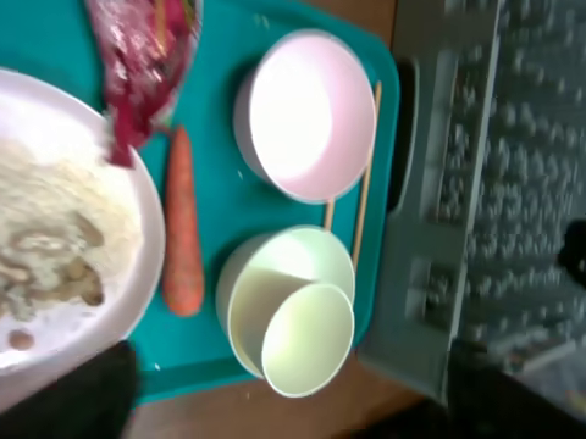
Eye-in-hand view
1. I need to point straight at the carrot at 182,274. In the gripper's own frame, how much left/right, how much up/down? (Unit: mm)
The alignment correction needed for the carrot at 182,274 in the gripper's frame is 73 mm to the left and 77 mm down.
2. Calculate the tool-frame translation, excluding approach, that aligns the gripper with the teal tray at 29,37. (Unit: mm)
To center the teal tray at 29,37 on the tool axis, the gripper moves 146 mm to the left and 68 mm up.
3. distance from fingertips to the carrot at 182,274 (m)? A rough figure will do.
My estimate: 0.18 m.
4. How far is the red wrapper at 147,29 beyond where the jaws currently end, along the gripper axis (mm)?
Still 195 mm.
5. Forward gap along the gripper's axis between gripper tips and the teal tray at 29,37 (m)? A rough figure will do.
About 0.17 m.
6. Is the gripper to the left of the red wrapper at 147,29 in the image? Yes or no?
no
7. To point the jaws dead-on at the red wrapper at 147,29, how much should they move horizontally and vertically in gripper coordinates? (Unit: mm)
It's 88 mm to the left and 71 mm up.
